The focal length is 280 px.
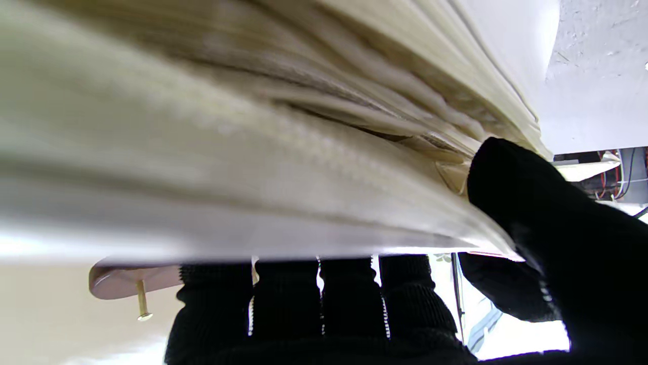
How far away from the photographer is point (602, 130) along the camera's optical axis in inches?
18.17

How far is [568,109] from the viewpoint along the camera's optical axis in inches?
13.68

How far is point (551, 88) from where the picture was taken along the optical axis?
0.926 ft

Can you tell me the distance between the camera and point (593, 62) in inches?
8.89

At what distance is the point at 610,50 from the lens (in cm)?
20.7

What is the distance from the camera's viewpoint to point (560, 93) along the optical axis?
0.292 metres

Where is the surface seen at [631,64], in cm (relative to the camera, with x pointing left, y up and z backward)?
(-25.7, 9.8, -22.9)

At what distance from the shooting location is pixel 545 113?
36.5cm

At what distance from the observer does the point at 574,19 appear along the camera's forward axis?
17.1cm

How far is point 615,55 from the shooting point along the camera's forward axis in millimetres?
214
